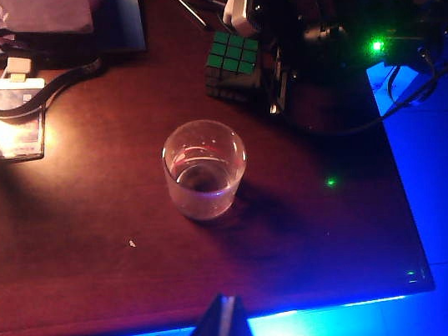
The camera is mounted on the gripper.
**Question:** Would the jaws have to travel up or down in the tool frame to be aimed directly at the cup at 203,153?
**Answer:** down

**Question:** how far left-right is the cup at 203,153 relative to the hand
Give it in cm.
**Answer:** left: 6.2

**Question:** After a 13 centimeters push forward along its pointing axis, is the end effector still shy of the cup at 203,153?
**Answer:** Yes

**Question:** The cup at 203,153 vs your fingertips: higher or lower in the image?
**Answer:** Higher

